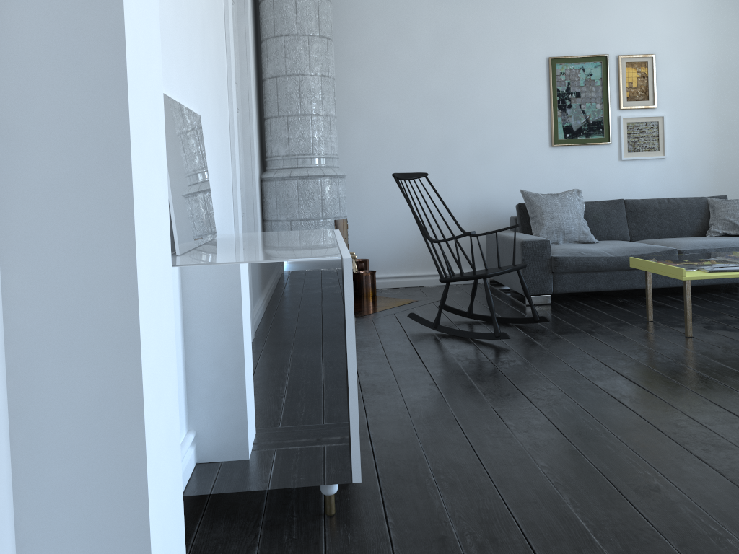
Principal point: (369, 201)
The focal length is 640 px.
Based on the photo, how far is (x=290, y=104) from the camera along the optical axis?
501cm

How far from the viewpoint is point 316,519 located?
177cm

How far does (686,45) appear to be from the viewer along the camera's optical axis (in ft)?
19.3

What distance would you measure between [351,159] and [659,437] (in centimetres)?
384

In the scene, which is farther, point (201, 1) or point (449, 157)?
point (449, 157)

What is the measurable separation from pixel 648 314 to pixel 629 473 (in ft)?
7.33

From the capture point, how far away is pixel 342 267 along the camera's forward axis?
70.7 inches

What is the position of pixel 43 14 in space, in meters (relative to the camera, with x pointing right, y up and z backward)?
(-0.49, 0.28, -0.95)

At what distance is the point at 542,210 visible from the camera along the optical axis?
5.17m

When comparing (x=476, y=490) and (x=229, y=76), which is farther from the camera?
(x=229, y=76)

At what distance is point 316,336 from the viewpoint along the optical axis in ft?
5.59

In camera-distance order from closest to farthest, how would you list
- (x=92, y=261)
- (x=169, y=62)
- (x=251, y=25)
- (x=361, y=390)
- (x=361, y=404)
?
(x=92, y=261), (x=169, y=62), (x=361, y=404), (x=361, y=390), (x=251, y=25)

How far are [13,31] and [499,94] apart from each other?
516cm

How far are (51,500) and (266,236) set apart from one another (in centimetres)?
493

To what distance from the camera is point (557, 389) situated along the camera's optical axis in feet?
9.10

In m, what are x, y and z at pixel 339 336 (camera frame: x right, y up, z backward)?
(-0.08, -0.36, -1.71)

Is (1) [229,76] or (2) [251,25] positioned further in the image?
(2) [251,25]

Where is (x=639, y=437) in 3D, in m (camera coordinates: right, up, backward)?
(0.95, -0.83, -2.23)

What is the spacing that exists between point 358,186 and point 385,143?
0.46 metres

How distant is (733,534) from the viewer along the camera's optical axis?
1.62 metres

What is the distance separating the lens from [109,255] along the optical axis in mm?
966

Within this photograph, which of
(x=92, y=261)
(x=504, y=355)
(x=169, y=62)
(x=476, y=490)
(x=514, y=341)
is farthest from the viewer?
(x=514, y=341)

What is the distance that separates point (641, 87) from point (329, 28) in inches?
116
